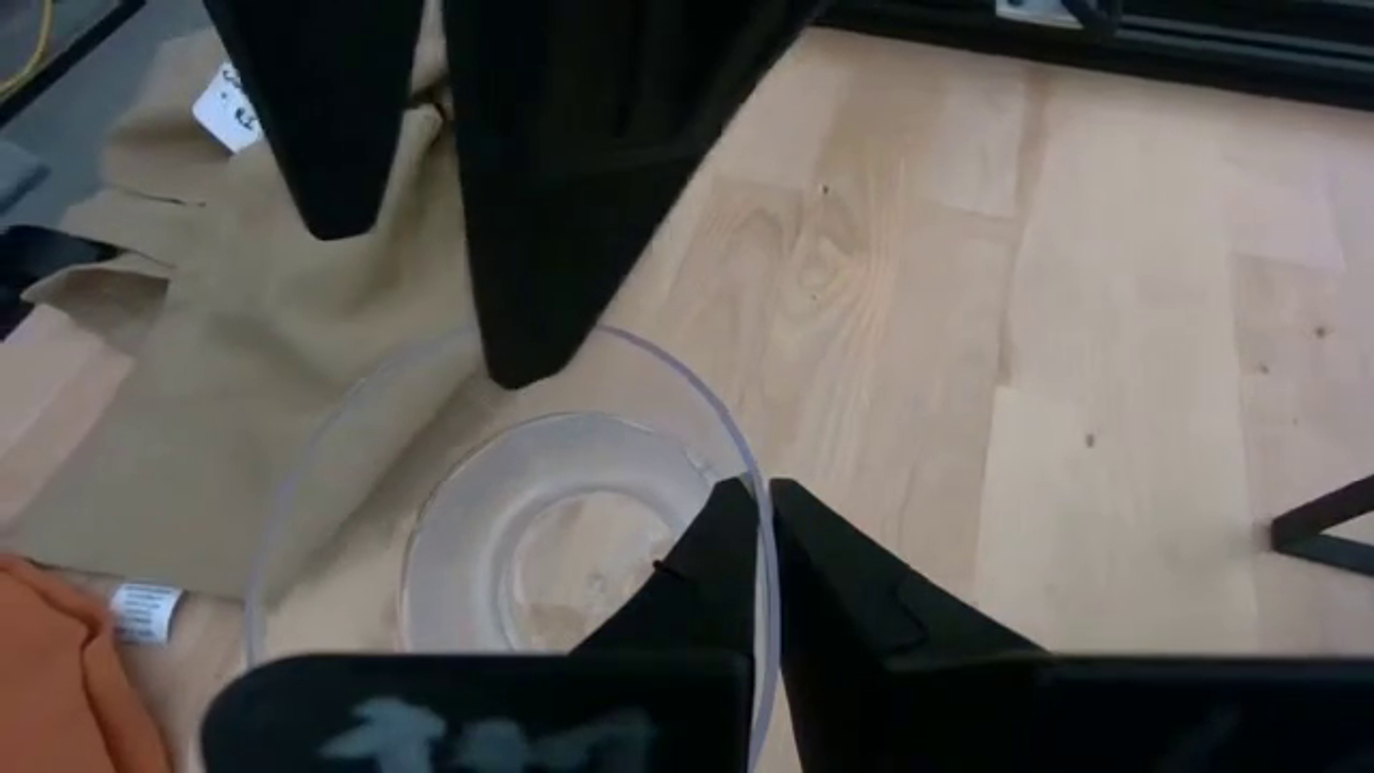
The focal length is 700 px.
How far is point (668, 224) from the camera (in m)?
0.327
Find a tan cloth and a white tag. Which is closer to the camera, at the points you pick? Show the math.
Tan cloth: pixel (293, 308), depth ≈ 27.3 cm
White tag: pixel (144, 602), depth ≈ 24.2 cm
Comparison: 24.2 < 27.3
Closer to the camera: white tag
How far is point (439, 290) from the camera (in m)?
0.286
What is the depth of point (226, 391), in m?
0.279
